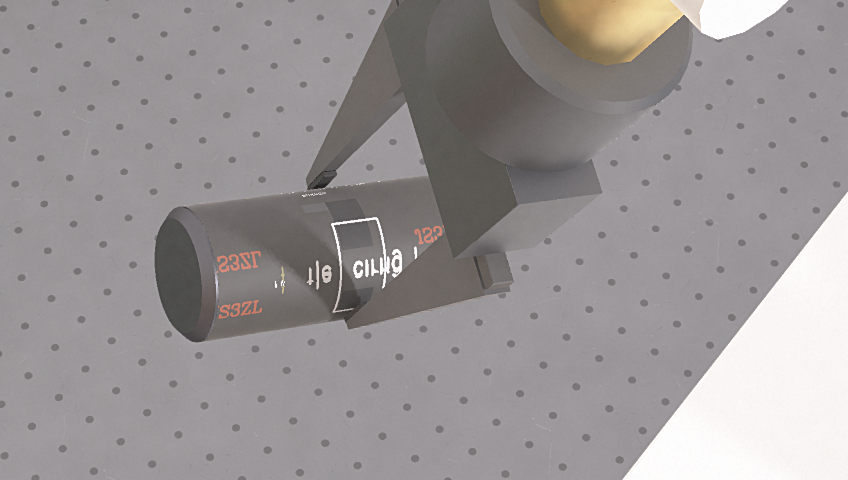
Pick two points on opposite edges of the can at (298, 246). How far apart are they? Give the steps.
Physical span ≈ 5.2 cm
Endpoints: (292, 192), (309, 324)
Apparent span = √((309 − 292)² + (324 − 192)²) = 133 px
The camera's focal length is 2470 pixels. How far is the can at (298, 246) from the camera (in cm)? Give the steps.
Depth = focal length × physical span / apparent span = 2470 × 5.2 / 133 = 96.6 cm
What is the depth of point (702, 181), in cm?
221.5
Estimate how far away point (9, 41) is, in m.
2.281
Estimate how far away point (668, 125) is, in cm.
224.5
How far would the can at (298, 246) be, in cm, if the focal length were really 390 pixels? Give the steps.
Depth = focal length × physical span / apparent span = 390 × 5.2 / 133 = 15.2 cm
